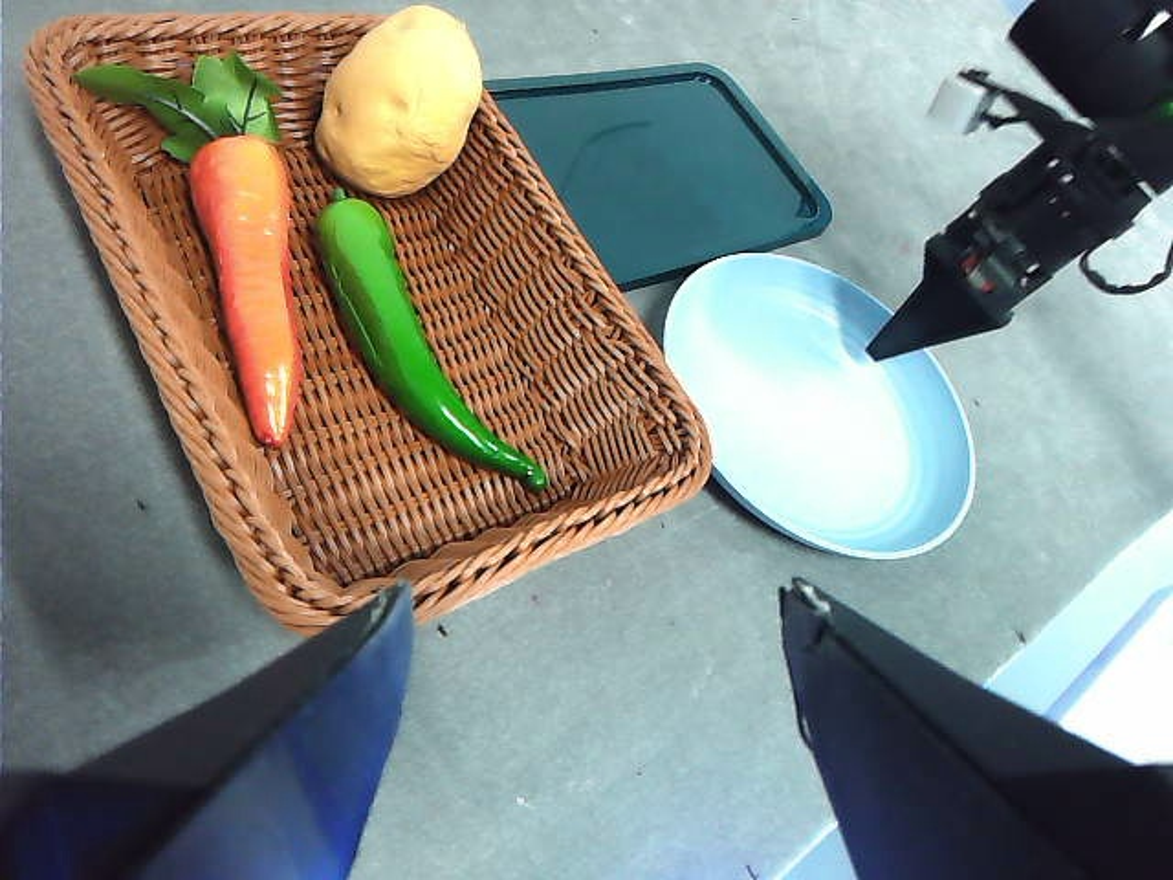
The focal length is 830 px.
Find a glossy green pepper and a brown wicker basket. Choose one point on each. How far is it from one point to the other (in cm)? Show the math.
Glossy green pepper: at (363, 274), depth ~ 35.7 cm
Brown wicker basket: at (360, 505), depth ~ 33.7 cm
Gap in the image plane ~ 9.8 cm
Depth gap = 35.7 - 33.7 = 2.0 cm
Total distance = sqrt(gap in the image plane**2 + depth gap**2) = sqrt(9.8**2 + 2.0**2) = 10.0 cm
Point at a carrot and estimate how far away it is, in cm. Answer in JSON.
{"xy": [239, 173], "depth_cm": 34.6}
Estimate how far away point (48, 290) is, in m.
0.346
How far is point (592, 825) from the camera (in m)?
0.322
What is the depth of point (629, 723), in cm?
34.7
